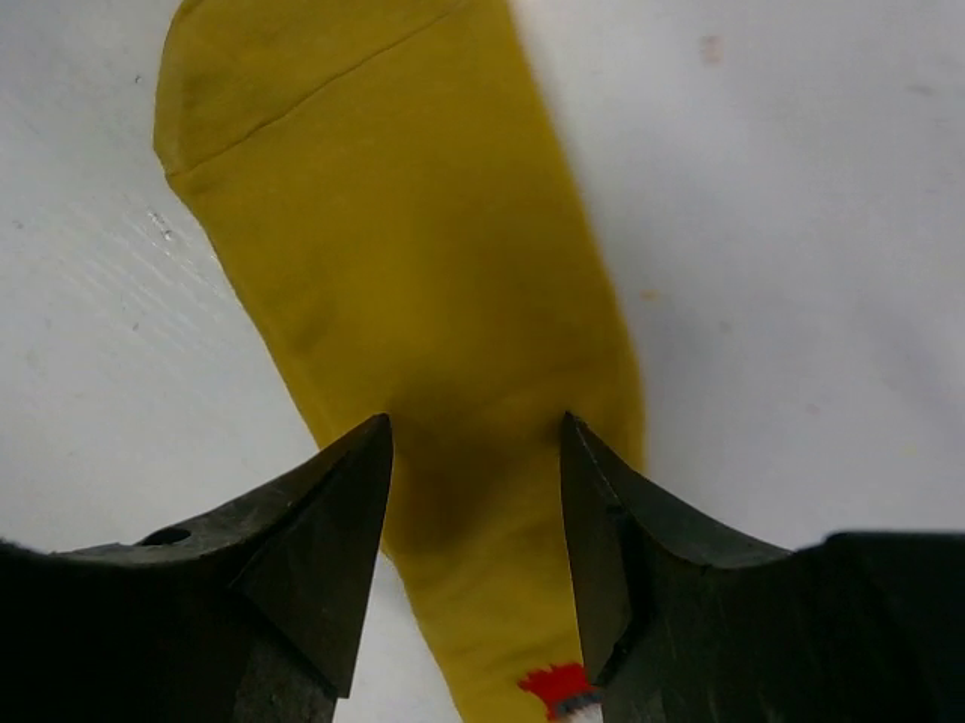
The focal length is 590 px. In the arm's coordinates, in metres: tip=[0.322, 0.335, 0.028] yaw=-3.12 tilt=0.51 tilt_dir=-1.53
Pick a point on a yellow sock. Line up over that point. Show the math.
Yellow sock: pixel (364, 157)
Going straight down, the gripper lands at: (474, 423)
Gap right in the picture: about -0.024 m
Gap up in the picture: about 0.065 m
Picture right, in the arm's axes = (cos(yaw), sin(yaw)) = (cos(-3.12), sin(-3.12)) = (-1.000, -0.022)
Picture up, in the arm's axes = (-sin(yaw), cos(yaw)) = (0.022, -1.000)
Move = gap right * picture right + gap up * picture up = -0.024 * (-1.000, -0.022) + 0.065 * (0.022, -1.000) = (0.025, -0.064) m
Target = tip + move = (0.322, 0.335) + (0.025, -0.064) = (0.347, 0.271) m
Distance to move = sqrt(0.025^2 + (-0.064)^2) = 0.069 m
Lined up to begin with (within 0.02 m)? 0.069 >= 0.02, so no
